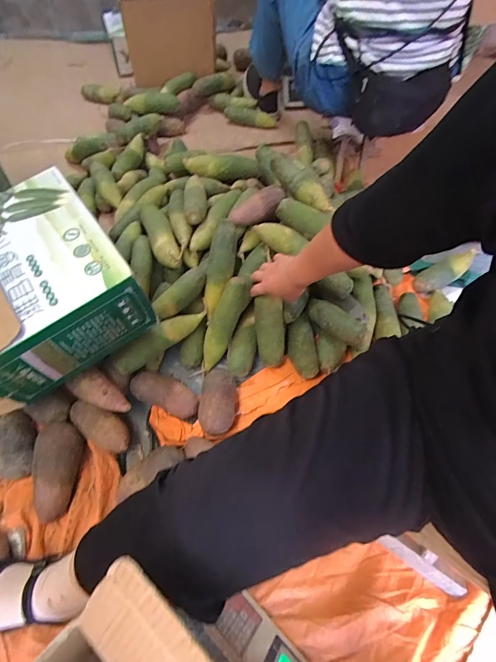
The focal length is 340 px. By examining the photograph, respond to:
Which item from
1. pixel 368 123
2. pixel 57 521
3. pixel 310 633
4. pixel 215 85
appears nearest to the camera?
pixel 310 633

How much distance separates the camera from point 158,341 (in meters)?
0.674

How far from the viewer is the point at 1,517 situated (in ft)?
1.792

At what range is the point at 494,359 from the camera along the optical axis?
0.260 m

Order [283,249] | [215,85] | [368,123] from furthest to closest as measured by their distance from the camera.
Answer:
[215,85] > [368,123] > [283,249]

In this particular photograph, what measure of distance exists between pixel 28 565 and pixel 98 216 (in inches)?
34.92

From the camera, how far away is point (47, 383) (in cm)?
52.7

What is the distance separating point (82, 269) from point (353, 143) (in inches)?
44.28

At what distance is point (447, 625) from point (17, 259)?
0.880 metres

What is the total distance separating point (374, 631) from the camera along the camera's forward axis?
505mm

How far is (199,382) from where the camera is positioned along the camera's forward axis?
73.2 cm

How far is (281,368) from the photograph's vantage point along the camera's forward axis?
75.5cm

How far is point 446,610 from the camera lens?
1.736 ft

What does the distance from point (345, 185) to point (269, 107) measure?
1.654 feet

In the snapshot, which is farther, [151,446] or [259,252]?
[259,252]

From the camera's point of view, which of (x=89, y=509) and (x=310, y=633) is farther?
(x=89, y=509)

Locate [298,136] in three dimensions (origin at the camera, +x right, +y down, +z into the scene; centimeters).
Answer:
(17.3, -69.0, 126.6)

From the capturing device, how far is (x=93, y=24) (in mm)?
1762

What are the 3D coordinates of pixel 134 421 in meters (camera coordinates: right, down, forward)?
(-0.233, 0.187, 0.666)

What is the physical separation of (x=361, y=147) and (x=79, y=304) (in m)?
1.123

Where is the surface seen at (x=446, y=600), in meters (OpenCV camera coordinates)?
(0.310, 0.425, 0.538)

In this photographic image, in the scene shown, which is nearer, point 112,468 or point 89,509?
point 89,509

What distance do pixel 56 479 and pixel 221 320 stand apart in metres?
0.424
